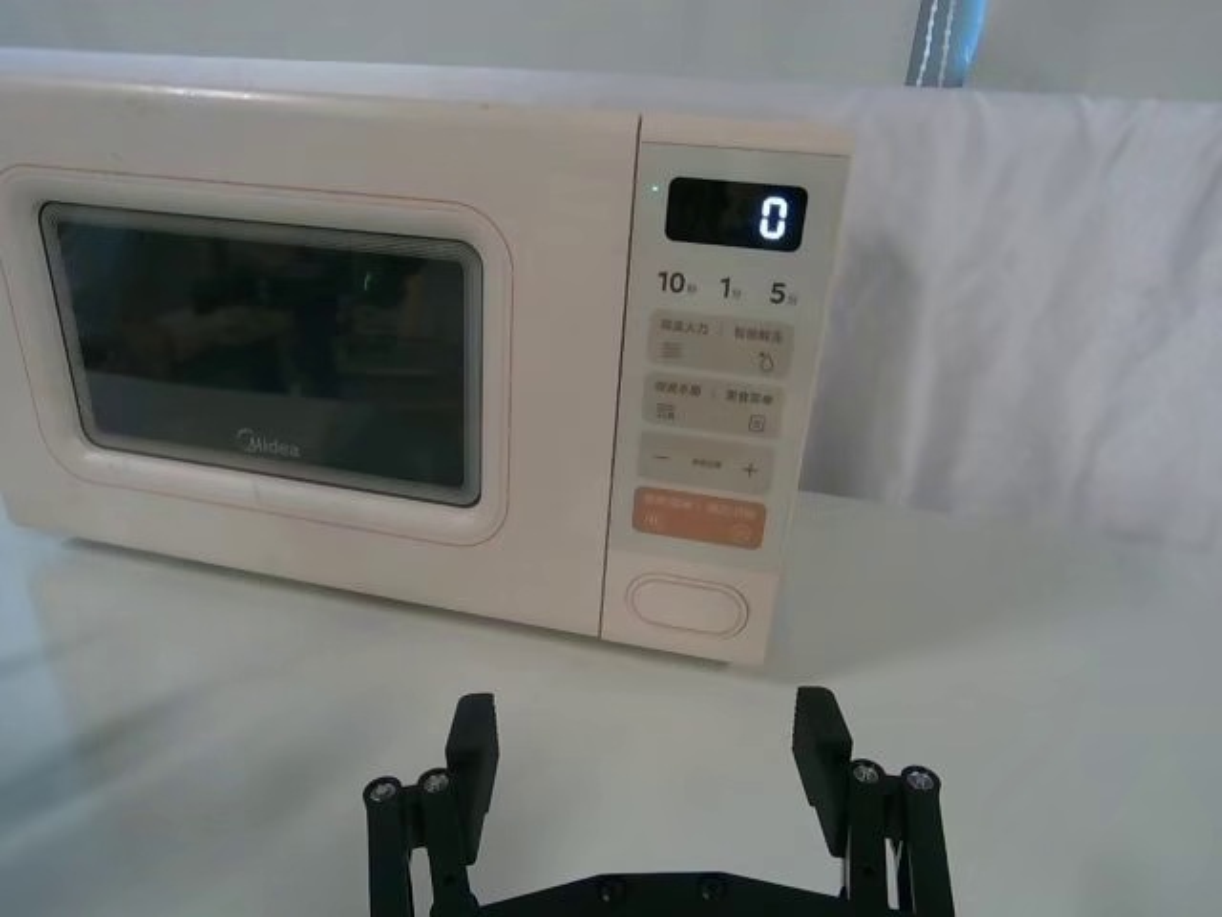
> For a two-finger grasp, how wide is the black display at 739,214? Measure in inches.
0.9 in
